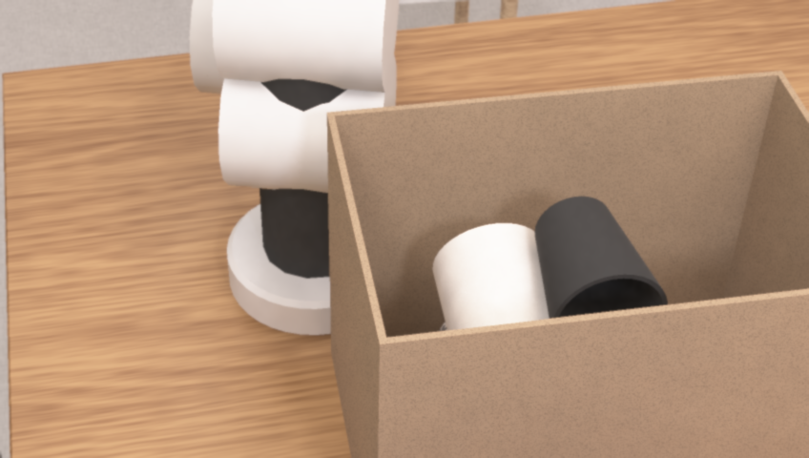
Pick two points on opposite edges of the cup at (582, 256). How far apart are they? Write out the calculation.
True size ≈ 5.7 cm
Edges: (540, 264), (634, 248)
Size in the image = sqrt((634 - 540)^2 + (264 - 248)^2) = 95 px
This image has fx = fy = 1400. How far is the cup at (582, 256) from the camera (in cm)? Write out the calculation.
Depth = focal length * true size / size in the image = 1400 * 5.7 / 95 = 84.0 cm
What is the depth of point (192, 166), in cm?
117.0
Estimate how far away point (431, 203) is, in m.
0.930
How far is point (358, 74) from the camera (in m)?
0.896
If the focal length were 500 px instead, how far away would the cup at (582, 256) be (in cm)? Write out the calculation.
Depth = focal length * true size / size in the image = 500 * 5.7 / 95 = 30.0 cm
